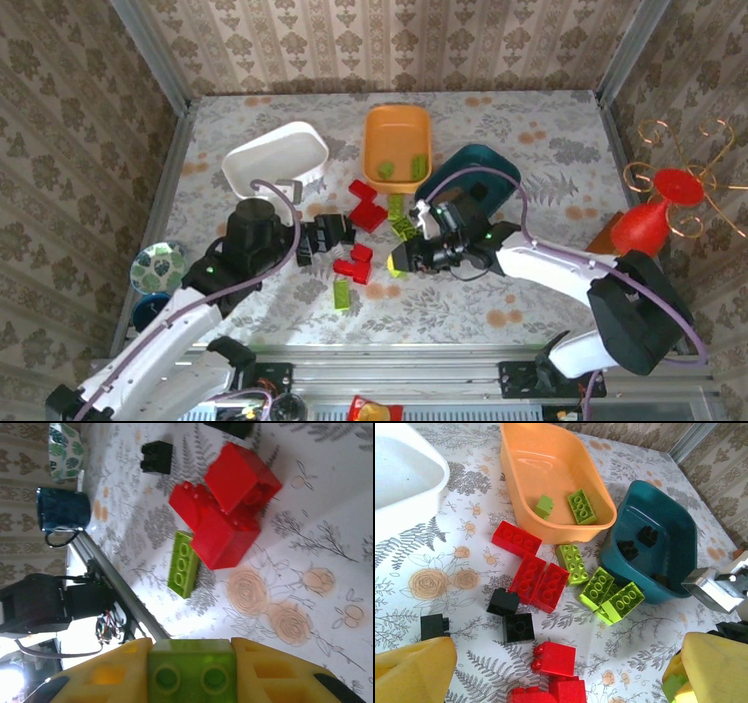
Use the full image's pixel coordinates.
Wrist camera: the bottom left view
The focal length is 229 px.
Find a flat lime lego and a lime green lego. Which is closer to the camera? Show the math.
Flat lime lego: at (183, 563), depth ≈ 23.7 cm
Lime green lego: at (192, 674), depth ≈ 7.1 cm
Comparison: 7.1 < 23.7
Closer: lime green lego
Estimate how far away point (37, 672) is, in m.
1.075
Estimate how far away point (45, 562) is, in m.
0.637
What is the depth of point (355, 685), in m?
0.133
